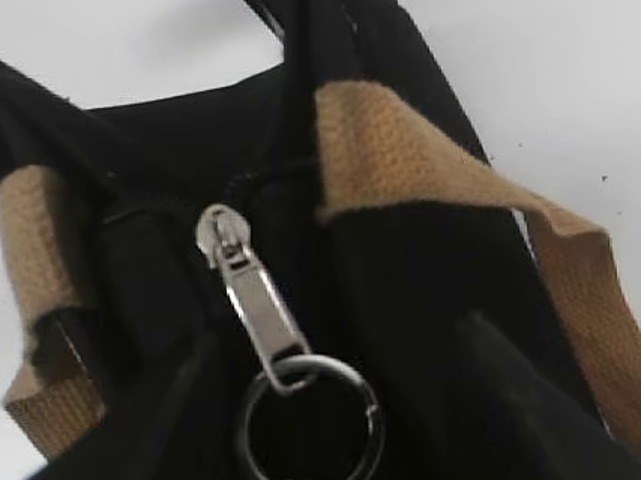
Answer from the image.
the dark zipper at pixel <263, 308> z distance from camera (inches):
4.5
the point at <472, 353> camera distance (inches):
4.1
estimated depth of the point at <359, 288> (inches):
4.6
the point at <607, 98>/the point at <312, 362> farther from lens:
point at <607, 98>
camera range to the point at <164, 90> (inches):
13.0
estimated depth of the point at <36, 2> (inches):
13.5
depth of the point at <191, 15> (inches):
13.1
